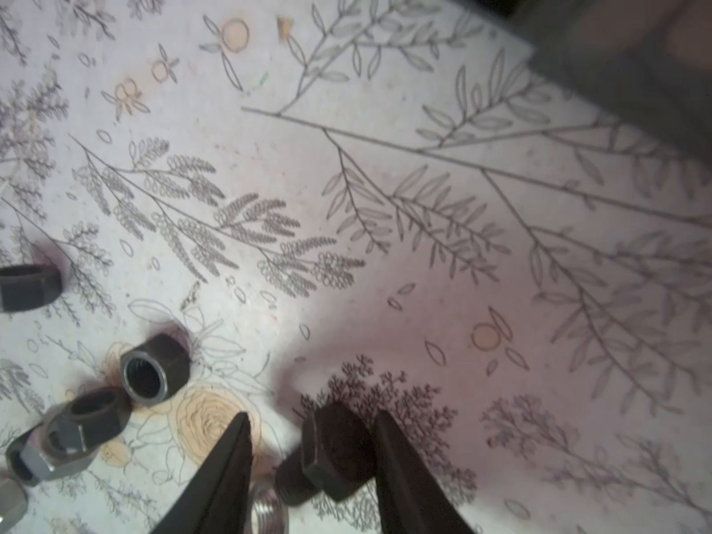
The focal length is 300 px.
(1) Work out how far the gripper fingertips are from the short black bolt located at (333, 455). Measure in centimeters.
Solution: 1.0 cm
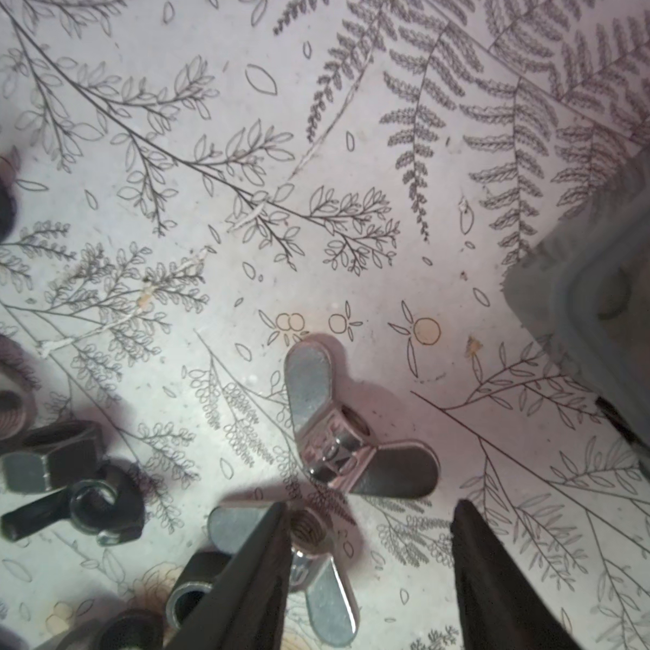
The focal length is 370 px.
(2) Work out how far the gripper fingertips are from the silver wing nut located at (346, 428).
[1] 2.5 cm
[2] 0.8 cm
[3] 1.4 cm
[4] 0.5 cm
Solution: 1
